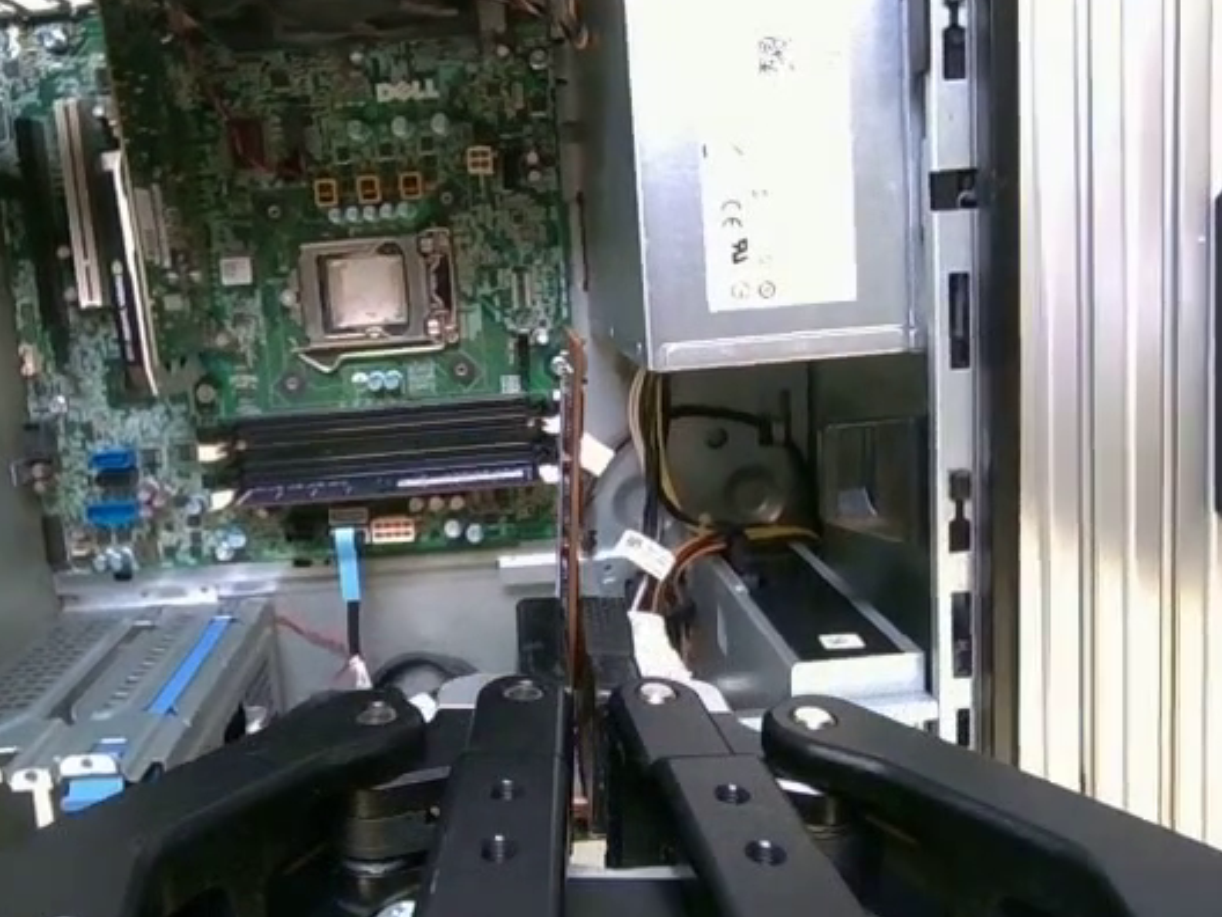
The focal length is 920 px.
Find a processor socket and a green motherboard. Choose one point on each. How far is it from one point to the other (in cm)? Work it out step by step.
Processor socket: at (380, 292), depth ≈ 39.7 cm
Green motherboard: at (288, 177), depth ≈ 39.4 cm
Difference in the image plane ≈ 6.3 cm
Depth difference = 39.7 − 39.4 = 0.3 cm
Straight-line distance = √(difference in the image plane² + depth difference²) = √(6.3² + 0.3²) = 6.3 cm
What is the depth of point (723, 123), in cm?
25.5
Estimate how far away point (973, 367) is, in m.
0.255
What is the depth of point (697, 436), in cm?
42.2
